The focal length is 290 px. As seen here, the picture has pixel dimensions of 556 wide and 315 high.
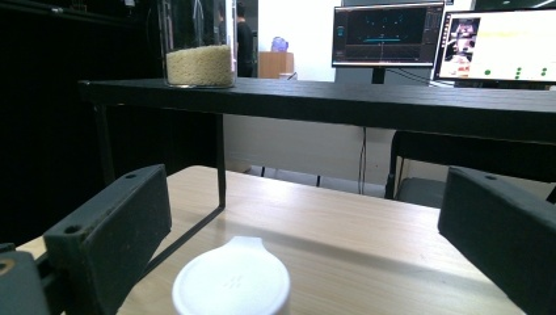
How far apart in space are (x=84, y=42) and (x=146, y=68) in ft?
1.027

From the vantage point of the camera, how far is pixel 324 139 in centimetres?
161.1

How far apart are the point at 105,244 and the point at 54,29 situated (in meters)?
1.404

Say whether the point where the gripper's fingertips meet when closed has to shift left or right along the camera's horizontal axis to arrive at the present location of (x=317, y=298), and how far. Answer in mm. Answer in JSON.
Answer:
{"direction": "right", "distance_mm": 35}

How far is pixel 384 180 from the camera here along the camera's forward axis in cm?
154.5

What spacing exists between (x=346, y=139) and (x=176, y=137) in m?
0.901

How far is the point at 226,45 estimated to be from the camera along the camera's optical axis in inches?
8.62

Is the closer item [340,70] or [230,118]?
[230,118]

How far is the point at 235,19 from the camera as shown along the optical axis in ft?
0.756

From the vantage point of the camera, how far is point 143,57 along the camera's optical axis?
146.4 centimetres

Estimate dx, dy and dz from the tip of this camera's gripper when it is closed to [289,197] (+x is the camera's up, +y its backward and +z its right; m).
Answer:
(-0.070, -0.421, 0.014)

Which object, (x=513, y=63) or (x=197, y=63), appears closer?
(x=197, y=63)

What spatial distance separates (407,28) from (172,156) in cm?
148.0

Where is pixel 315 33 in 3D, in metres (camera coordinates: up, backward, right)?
(1.899, -4.387, 0.590)

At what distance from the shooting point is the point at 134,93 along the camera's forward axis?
0.757 ft

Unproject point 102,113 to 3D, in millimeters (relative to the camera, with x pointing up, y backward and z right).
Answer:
(39, -254, -157)

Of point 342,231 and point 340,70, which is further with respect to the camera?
point 340,70

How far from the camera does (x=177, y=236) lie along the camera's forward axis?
15.89 inches

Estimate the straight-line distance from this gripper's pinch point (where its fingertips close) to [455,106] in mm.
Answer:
99

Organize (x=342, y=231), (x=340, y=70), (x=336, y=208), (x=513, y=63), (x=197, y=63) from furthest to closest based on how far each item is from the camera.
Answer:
(x=340, y=70)
(x=513, y=63)
(x=336, y=208)
(x=342, y=231)
(x=197, y=63)

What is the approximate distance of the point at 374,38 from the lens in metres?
1.691

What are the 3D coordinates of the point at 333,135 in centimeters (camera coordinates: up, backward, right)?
(11.4, -158.5, 31.4)

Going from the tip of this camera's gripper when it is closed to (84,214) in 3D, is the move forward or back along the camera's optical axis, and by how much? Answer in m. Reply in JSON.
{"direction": "back", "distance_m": 0.051}

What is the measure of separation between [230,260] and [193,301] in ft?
0.107

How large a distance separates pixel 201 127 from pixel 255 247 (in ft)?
4.516

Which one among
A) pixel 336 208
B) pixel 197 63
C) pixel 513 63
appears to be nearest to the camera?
pixel 197 63

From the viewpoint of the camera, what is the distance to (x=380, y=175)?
60.86 inches
